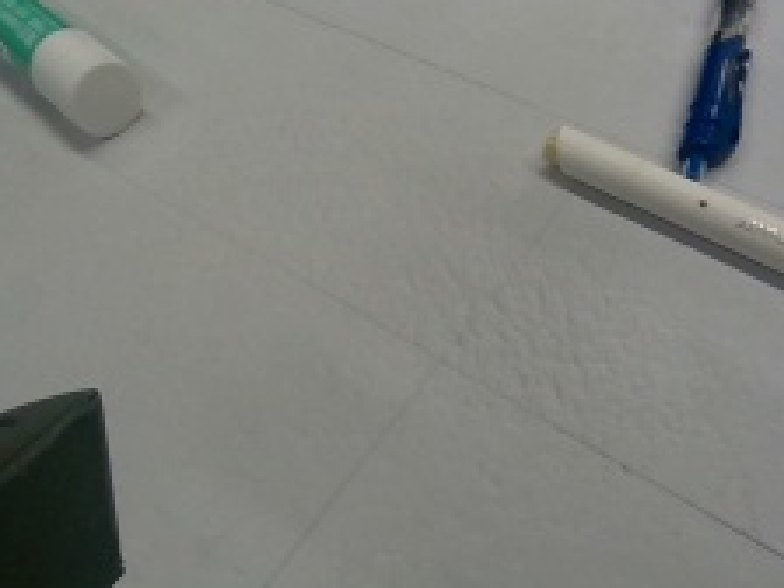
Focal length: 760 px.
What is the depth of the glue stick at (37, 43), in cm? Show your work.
Actual size ≈ 2.1 cm
Edge pixels: (18, 66), (59, 18)
Size in the image = √((59 - 18)² + (66 - 18)²) = 63 px
Depth = focal length × actual size / size in the image = 760 × 2.1 / 63 = 25.3 cm
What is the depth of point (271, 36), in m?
0.27
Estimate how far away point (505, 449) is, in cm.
19.0
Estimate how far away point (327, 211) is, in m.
0.23
